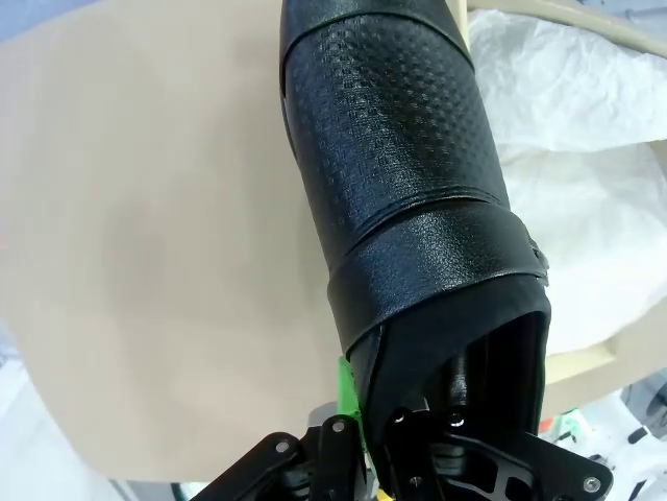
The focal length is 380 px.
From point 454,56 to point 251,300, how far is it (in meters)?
0.301

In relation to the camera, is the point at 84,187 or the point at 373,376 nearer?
the point at 373,376

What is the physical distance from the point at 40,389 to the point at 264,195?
41.4cm

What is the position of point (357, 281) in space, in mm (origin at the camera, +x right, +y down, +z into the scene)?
(6, 6, 103)

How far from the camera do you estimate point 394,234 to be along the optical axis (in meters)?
0.099

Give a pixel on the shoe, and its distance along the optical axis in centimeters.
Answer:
(406, 177), 10.3 centimeters

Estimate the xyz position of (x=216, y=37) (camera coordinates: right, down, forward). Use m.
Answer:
(-0.102, -0.187, 0.274)

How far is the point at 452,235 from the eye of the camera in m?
0.095

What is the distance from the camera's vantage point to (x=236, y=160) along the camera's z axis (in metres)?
0.316

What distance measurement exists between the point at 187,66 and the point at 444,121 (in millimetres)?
265

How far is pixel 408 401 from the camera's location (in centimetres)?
10.4

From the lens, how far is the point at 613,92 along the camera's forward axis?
241mm

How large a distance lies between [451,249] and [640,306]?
43.1cm

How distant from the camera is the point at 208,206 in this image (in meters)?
0.328

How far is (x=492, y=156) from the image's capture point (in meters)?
0.118

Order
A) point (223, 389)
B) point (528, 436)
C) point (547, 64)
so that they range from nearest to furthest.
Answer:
point (528, 436), point (547, 64), point (223, 389)

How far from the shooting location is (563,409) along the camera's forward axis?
1.666 ft
